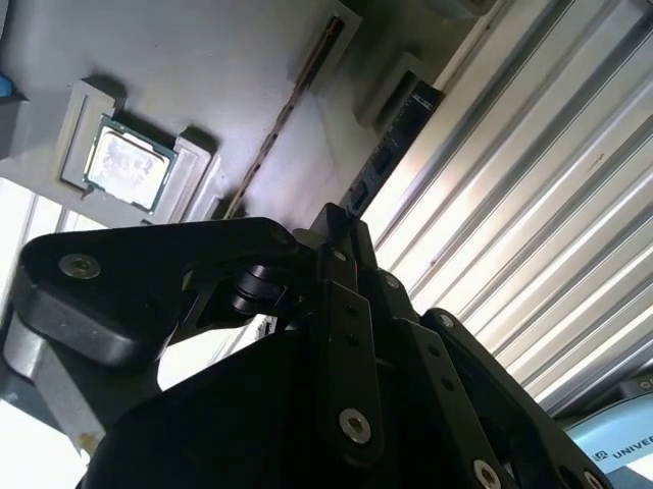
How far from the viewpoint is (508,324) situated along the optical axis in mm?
263

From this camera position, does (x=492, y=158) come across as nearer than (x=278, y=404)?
No

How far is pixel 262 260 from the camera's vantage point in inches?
4.11

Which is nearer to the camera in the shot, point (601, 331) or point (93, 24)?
point (93, 24)

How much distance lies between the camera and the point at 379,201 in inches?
8.72

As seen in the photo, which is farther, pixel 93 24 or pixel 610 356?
pixel 610 356

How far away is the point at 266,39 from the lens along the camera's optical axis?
0.176 m

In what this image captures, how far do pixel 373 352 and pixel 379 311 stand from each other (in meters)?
0.027

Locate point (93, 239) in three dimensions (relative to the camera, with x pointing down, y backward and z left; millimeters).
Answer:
(-1, -80, 46)

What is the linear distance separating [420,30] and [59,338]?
6.90 inches

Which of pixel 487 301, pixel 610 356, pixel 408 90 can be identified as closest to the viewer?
pixel 408 90

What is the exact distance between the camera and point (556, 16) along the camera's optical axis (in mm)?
178

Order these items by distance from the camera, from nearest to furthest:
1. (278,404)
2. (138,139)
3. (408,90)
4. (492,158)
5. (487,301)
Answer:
1. (278,404)
2. (408,90)
3. (138,139)
4. (492,158)
5. (487,301)

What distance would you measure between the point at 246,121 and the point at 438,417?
6.35 inches

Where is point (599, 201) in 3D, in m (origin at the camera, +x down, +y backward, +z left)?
(-0.024, -0.221, -0.151)

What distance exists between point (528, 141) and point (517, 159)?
10 mm

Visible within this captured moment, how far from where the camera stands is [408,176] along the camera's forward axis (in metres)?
0.214

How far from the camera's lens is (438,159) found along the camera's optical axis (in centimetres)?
21.0

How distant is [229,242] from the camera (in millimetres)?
100

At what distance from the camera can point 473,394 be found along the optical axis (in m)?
0.095

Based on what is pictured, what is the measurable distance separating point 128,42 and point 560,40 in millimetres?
195

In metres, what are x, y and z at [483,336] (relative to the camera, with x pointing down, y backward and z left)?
(0.062, -0.268, -0.105)

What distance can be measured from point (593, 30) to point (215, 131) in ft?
0.591
